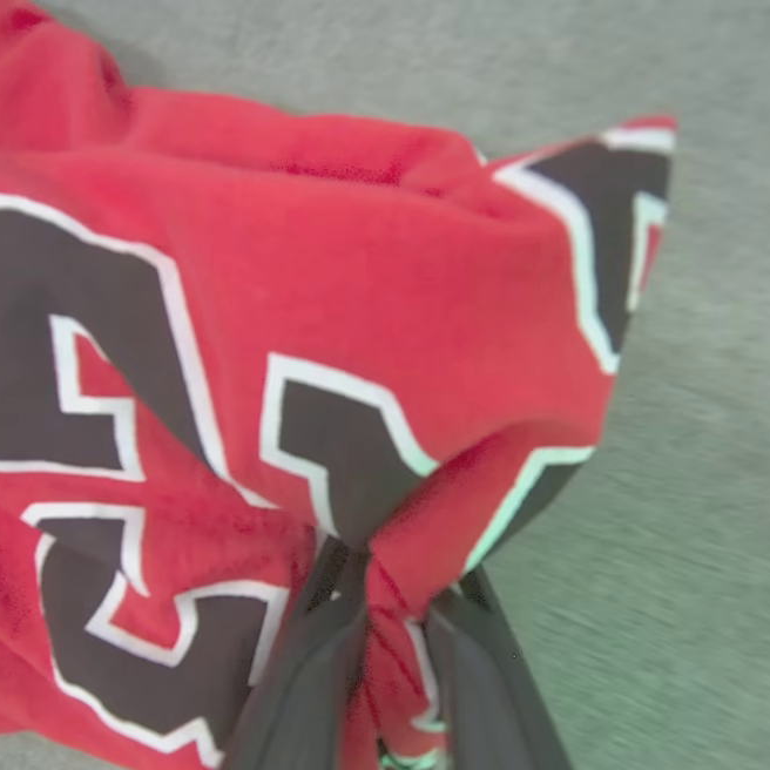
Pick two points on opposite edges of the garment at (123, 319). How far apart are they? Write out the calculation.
Real span ≈ 14.5 cm
Opposite edges: (47, 737), (165, 91)
Span in the image = √((165 − 47)² + (737 − 91)²) = 657 px
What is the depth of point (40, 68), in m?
0.12
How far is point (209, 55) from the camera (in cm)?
14.0
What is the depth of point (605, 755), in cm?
12.4
